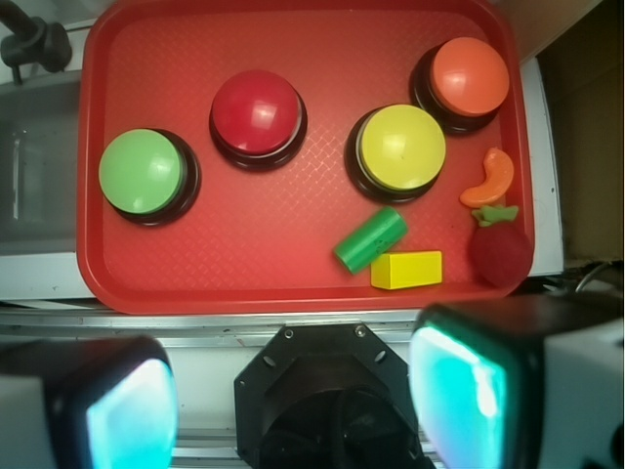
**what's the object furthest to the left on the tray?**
it's a round green push button on a black base.

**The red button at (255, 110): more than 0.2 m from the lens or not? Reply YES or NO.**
YES

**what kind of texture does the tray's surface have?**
a fine raised crisscross pattern

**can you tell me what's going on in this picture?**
a red tray seen from above holds four colorful round buttons, a green cylinder, a yellow block and a couple of food-like toys, with gripper parts at the bottom.

